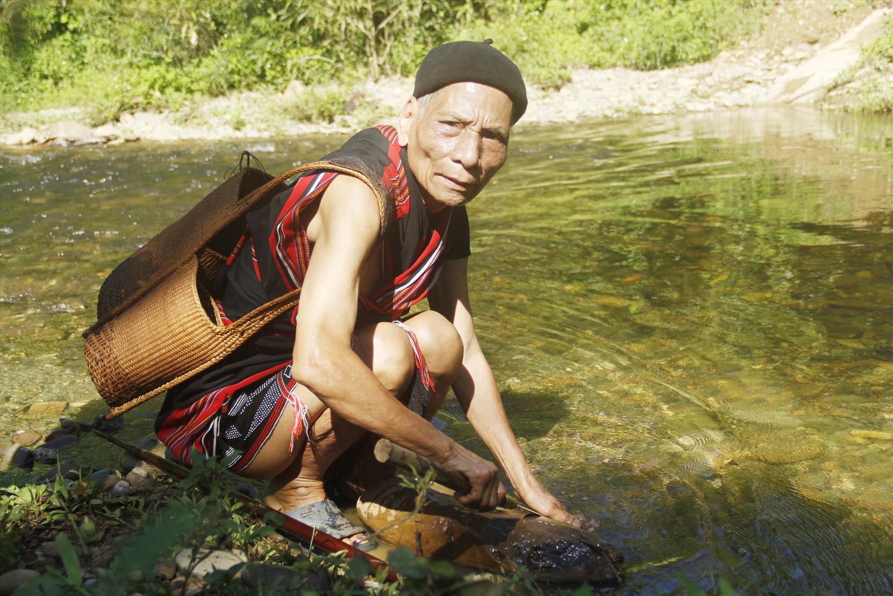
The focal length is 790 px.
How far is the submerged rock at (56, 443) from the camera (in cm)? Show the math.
Opposite edges: (45, 448), (76, 436)
Real size ≈ 11.4 cm
Size in pixels = √((76 - 45)² + (448 - 436)²) = 33 px
Depth = focal length × real size / size in pixels = 790 × 11.4 / 33 = 272.9 cm
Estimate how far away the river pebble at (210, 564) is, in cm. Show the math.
Opposite edges: (175, 558), (247, 561)
Real size ≈ 17.5 cm
Size in pixels = √((247 - 175)² + (561 - 558)²) = 72 px
Depth = focal length × real size / size in pixels = 790 × 17.5 / 72 = 192.0 cm
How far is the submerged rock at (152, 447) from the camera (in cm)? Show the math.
Opposite edges: (119, 465), (168, 450)
Real size ≈ 17.5 cm
Size in pixels = √((168 - 119)² + (465 - 450)²) = 51 px
Depth = focal length × real size / size in pixels = 790 × 17.5 / 51 = 271.1 cm
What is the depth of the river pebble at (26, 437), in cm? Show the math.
Opposite edges: (13, 434), (37, 440)
Real size ≈ 8.8 cm
Size in pixels = √((37 - 13)² + (440 - 434)²) = 25 px
Depth = focal length × real size / size in pixels = 790 × 8.8 / 25 = 278.1 cm
